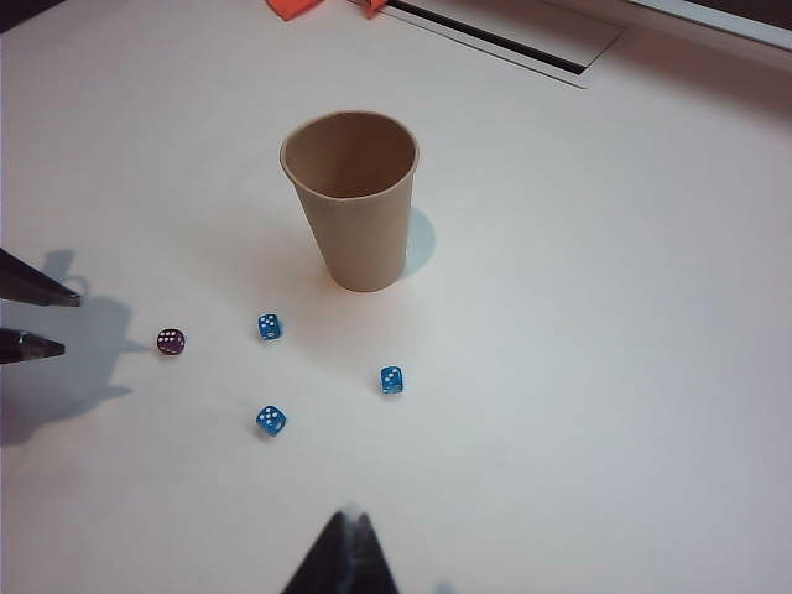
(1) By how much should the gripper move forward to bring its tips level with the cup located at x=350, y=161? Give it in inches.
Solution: 11.1 inches
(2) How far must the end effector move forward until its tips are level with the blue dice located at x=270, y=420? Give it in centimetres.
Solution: 16.1 centimetres
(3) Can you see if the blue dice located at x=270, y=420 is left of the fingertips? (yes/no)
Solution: yes
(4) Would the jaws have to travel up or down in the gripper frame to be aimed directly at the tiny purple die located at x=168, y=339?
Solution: down
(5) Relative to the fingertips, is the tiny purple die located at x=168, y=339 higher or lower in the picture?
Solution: higher
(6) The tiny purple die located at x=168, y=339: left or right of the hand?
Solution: left
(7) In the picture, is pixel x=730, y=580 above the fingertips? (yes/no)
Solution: no
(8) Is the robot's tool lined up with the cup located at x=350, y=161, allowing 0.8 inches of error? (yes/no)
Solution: no
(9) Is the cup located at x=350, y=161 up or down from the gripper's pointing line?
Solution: down
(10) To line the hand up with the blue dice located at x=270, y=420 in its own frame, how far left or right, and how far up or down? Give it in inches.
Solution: left: 2.6 inches; down: 5.3 inches
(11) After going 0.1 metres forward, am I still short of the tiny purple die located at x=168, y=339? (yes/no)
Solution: yes
